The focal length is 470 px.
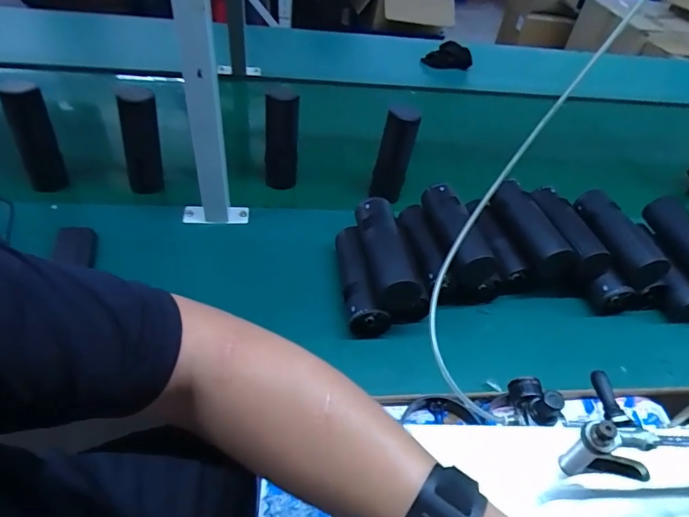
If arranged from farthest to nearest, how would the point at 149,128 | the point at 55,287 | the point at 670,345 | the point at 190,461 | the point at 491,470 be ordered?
the point at 149,128
the point at 670,345
the point at 190,461
the point at 491,470
the point at 55,287

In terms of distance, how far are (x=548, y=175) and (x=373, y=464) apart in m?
0.961

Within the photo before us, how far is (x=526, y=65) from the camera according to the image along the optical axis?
131.3 cm

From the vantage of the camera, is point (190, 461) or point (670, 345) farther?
point (670, 345)

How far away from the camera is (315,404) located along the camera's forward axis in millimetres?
289

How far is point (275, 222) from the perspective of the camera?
736 millimetres

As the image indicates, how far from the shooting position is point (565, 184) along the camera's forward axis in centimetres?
107.3

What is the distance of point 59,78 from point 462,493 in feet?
6.936

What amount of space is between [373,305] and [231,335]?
0.948ft

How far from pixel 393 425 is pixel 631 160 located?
3.481 feet

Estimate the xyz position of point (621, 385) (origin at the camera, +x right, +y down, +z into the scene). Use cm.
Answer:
(35.9, 16.4, 60.7)

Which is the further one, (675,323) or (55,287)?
(675,323)

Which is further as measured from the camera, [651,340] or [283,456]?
[651,340]

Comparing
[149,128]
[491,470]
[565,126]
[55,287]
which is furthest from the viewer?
[565,126]

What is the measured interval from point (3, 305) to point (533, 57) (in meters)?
1.429

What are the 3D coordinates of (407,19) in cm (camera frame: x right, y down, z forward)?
(33.2, -126.2, 247.1)

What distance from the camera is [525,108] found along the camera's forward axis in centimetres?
120.1

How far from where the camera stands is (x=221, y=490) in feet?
1.944

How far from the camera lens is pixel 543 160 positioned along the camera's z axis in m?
1.051

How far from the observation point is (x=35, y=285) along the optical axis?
0.889 feet

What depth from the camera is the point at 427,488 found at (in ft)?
0.867

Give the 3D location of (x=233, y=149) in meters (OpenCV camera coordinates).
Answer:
(-0.210, -0.206, 0.883)

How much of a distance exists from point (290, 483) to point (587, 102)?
3.947ft
